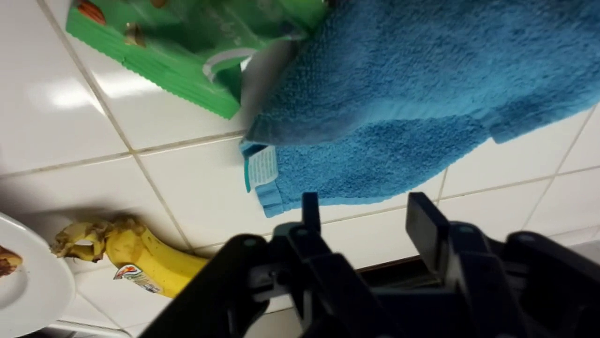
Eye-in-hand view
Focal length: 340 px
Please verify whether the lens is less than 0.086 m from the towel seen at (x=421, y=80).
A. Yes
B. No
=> B
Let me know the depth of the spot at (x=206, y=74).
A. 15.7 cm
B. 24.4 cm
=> A
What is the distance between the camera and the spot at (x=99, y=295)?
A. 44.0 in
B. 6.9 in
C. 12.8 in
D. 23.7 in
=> C
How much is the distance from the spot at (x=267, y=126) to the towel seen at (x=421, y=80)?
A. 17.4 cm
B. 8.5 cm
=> B
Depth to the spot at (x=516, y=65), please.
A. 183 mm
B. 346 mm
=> A
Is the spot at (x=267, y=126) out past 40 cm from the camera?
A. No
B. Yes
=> A
